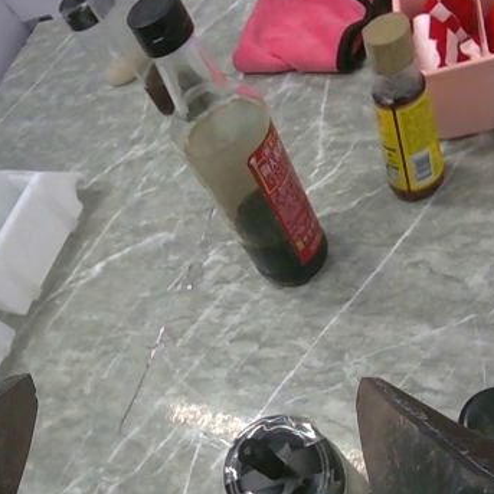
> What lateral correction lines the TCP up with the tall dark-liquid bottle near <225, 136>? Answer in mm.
Right by 11 mm
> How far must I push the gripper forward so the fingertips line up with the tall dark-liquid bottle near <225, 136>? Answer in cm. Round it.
23 cm
